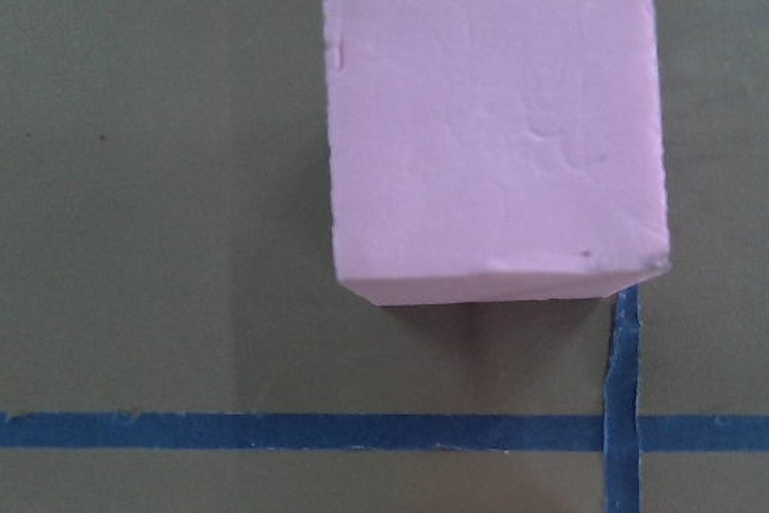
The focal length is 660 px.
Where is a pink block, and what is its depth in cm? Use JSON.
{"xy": [496, 139], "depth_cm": 12.4}
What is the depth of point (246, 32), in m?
0.186
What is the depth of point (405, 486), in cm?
17.9
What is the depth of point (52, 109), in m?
0.186
